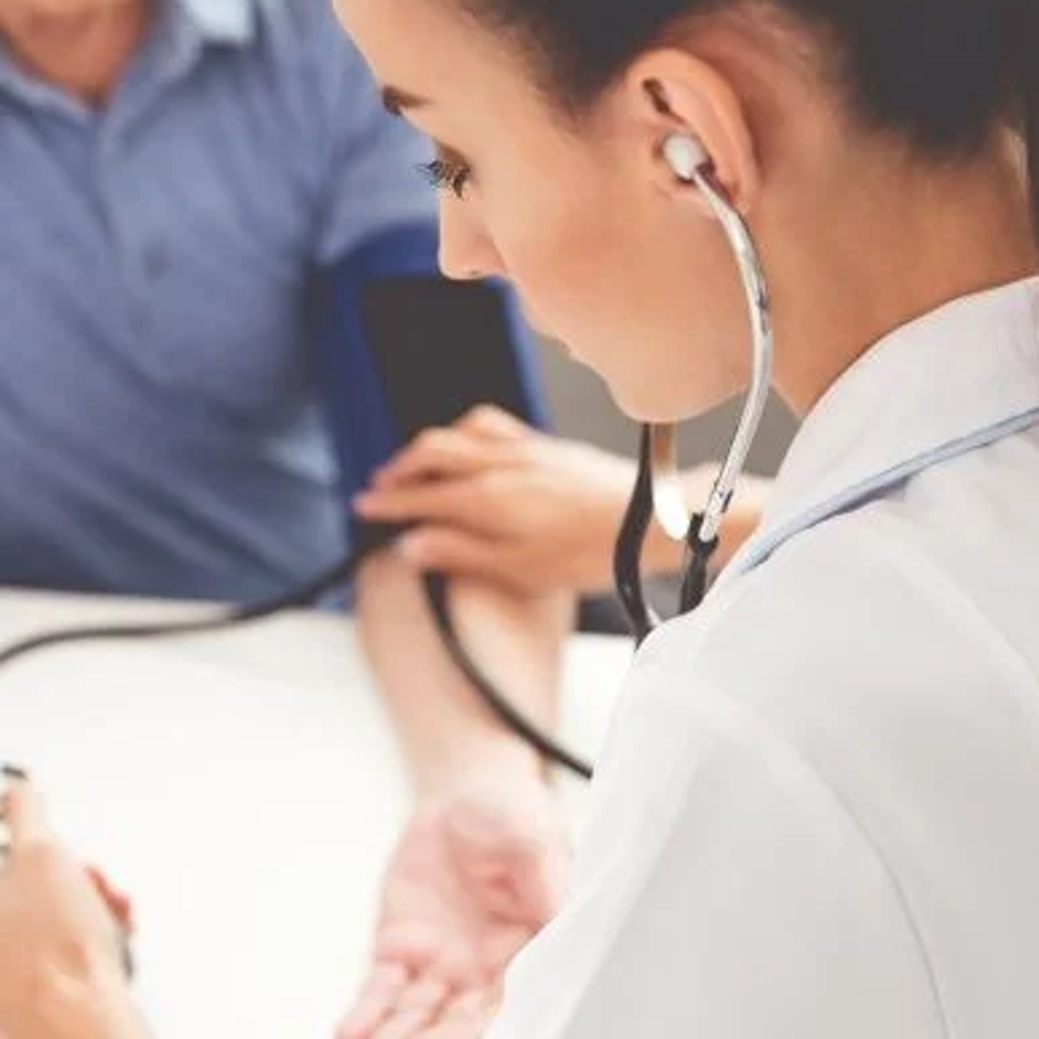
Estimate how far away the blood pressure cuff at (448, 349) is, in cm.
107.6
